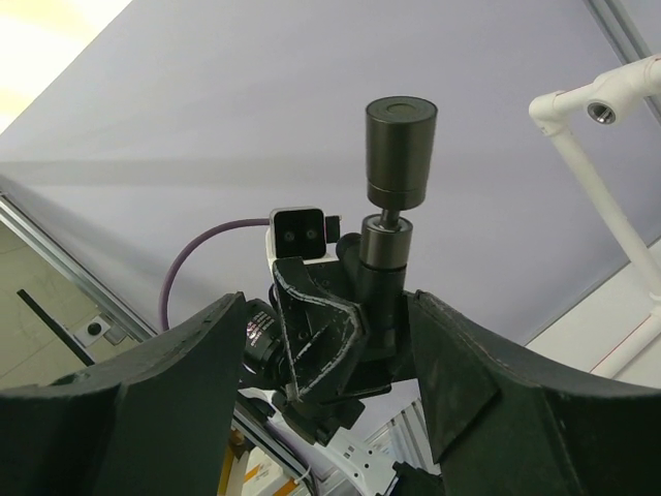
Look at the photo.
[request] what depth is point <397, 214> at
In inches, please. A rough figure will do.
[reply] Approximately 7 inches.
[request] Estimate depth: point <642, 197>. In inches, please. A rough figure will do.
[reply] Its depth is about 31 inches.
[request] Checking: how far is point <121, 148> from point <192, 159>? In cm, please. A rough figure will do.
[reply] Best guess: 13 centimeters.
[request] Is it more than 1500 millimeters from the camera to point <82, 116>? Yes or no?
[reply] No.
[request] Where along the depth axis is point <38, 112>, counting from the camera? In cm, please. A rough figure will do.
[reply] 70 centimeters or so.
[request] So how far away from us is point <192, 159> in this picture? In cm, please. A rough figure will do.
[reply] Roughly 72 centimeters from the viewpoint.
